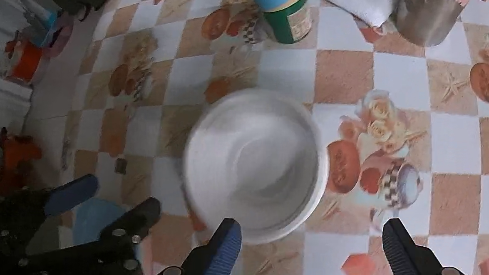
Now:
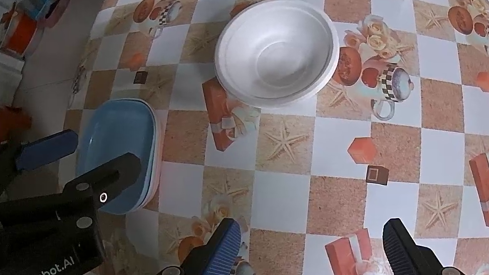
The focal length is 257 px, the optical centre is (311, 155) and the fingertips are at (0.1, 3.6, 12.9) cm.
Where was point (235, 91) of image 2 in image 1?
[206, 214]
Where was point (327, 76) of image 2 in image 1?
[316, 198]
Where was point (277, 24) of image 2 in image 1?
[253, 119]
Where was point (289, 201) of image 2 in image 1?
out of view
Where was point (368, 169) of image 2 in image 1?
out of view
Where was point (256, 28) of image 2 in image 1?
[230, 125]
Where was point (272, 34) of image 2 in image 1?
[249, 130]
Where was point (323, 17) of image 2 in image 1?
[306, 115]
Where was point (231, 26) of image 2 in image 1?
[200, 125]
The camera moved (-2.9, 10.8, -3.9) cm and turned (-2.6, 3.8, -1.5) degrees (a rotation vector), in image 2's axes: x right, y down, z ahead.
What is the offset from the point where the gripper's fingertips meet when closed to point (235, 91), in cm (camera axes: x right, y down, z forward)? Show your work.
Match in image 1: (206, 214)
Lens distortion: too large to triangulate
Depth ~ 24.2 cm
Right of the camera ~ -7.6 cm
Down from the camera ~ -6.4 cm
Offset = (right, down, depth) - fingertips = (-7.6, -6.4, 24.2) - (0.1, 3.6, 12.9) = (-7.7, -10.0, 11.3) cm
Would the fingertips close on that exact spot? no
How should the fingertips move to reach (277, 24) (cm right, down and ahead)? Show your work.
Match in image 1: (253, 119)
Lens distortion: too large to triangulate
Depth ~ 27.3 cm
Right of the camera ~ -4.0 cm
Down from the camera ~ -15.4 cm
Offset = (right, down, depth) - fingertips = (-4.0, -15.4, 27.3) - (0.1, 3.6, 12.9) = (-4.1, -19.0, 14.4) cm
Would the fingertips close on that exact spot? no
